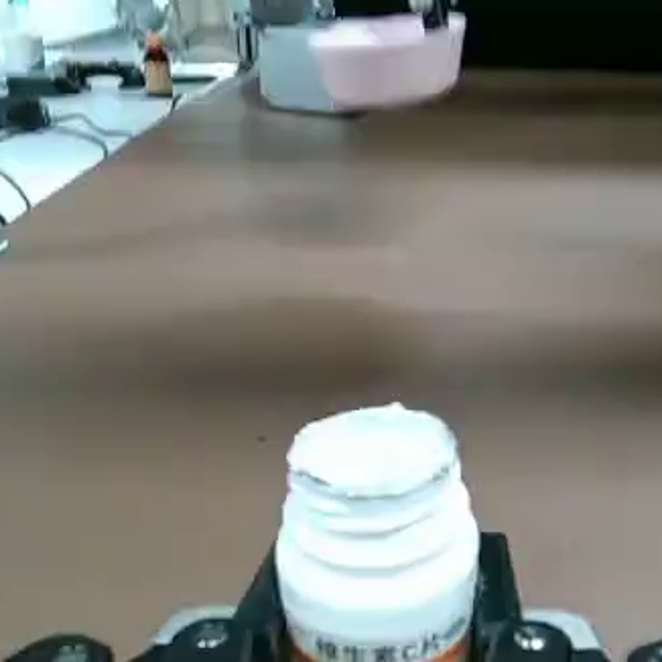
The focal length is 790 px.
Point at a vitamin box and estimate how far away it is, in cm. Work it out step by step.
Pixel: (374, 587)
Edges: (279, 585), (476, 585)
Size in pixels = 476 − 279 = 197 px
Actual size ≈ 3.1 cm
Depth = focal length × actual size / size in pixels = 790 × 3.1 / 197 = 12.4 cm
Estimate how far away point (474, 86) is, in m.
1.473
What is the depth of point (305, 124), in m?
1.139
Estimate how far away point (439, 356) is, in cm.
50.3
